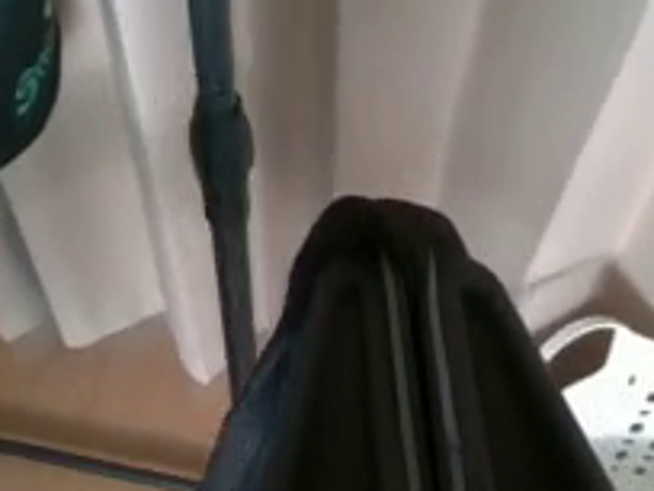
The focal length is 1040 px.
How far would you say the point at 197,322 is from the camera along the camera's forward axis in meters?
1.212

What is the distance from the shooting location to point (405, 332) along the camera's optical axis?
10.5 cm

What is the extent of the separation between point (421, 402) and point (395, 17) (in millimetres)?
746

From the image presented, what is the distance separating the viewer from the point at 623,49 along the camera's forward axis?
0.752 meters

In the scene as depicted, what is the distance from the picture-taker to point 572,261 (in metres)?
1.031

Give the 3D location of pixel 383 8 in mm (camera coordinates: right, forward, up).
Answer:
(41, 801, 177)

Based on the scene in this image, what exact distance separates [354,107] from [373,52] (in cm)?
5.6

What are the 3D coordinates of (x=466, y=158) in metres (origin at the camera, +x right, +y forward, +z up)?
(0.131, 1.000, 0.081)

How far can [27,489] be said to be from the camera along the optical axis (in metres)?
1.240

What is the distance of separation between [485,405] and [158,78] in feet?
2.653

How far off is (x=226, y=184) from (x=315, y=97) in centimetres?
34.7

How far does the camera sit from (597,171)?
89.4 cm

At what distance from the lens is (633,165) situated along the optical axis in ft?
3.006

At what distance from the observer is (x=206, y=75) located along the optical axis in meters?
0.498

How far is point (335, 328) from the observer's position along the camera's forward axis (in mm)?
108

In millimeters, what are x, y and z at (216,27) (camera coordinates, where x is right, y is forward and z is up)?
(-50, 473, 96)

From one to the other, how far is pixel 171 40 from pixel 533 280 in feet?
1.383
